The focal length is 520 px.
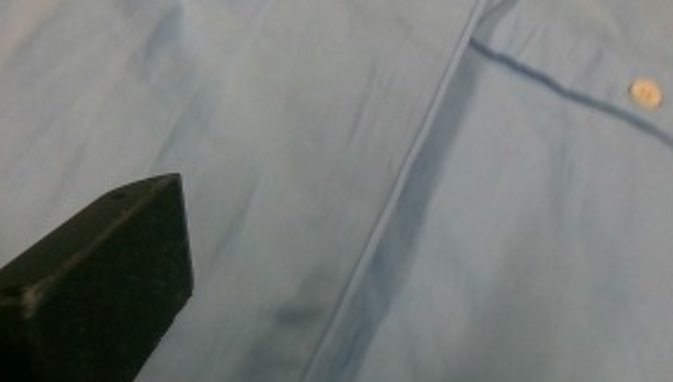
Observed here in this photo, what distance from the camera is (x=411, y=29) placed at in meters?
0.20

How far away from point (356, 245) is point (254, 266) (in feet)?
0.10

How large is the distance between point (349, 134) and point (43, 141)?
99 mm

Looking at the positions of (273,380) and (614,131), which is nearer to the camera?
(273,380)

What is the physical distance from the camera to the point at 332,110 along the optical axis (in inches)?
7.13

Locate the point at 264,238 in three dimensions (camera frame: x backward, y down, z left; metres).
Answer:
(-0.158, 0.014, 0.021)

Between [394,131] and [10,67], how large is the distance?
13.6 centimetres

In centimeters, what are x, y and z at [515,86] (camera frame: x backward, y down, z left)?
(-18.6, -3.9, -6.8)

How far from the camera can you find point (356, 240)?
15.8 centimetres

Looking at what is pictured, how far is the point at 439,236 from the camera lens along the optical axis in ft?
0.52

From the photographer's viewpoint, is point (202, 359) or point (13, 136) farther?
point (13, 136)

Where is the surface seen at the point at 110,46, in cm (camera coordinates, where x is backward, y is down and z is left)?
(-19.5, -5.3, 8.2)

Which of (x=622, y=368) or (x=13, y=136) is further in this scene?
(x=13, y=136)

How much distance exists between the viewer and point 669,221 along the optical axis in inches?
6.26

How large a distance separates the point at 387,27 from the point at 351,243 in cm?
9.3

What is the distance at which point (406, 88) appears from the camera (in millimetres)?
186

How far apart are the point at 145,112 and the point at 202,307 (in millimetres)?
71

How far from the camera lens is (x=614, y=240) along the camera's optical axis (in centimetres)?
15.7

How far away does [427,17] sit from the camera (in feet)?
0.67

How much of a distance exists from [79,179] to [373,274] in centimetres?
9.6

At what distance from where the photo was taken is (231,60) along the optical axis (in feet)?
0.63
